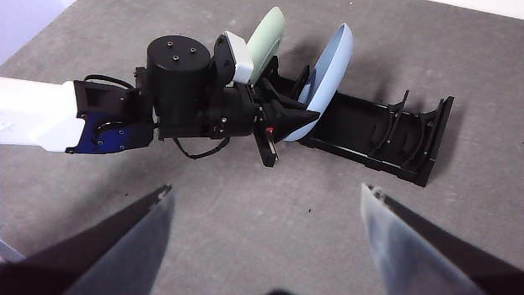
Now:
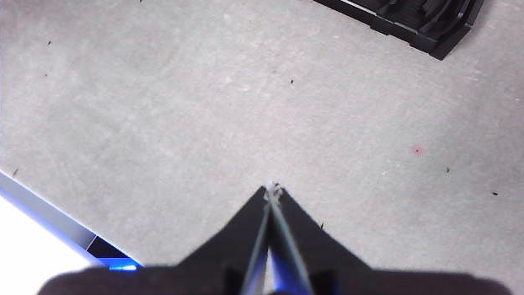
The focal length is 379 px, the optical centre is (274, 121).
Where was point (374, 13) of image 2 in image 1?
[366, 156]
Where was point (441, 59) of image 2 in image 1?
[423, 186]
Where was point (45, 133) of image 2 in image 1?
hidden
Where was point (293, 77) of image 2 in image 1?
[310, 207]
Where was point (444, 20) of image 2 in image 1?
[418, 157]
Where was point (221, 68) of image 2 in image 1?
[255, 204]
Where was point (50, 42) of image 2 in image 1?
[127, 194]
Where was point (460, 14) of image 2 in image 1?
[425, 152]
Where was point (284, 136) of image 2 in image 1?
[307, 256]
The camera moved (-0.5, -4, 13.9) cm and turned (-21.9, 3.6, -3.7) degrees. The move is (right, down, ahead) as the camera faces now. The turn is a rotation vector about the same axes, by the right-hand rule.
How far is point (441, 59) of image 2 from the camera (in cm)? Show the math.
In image 1: (423, 186)
Lens distortion: small
Without the rotation = (423, 186) rotated by (21.9, -3.6, 3.7) degrees = (397, 48)
Shift in x = 397 - 441 = -44 px
Pixels from centre = 397 - 274 = 123 px
Depth = (focal length * move right - pixels from centre * move ahead) / shift = (379 * (-0.5) - 123 * 13.9) / (-44) = (-189.5 - 1709.7) / (-44) = -1899.2 / (-44) = 43.2 cm
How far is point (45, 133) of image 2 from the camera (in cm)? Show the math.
In image 1: hidden, so can't triangulate
Depth ≈ 44.0 cm
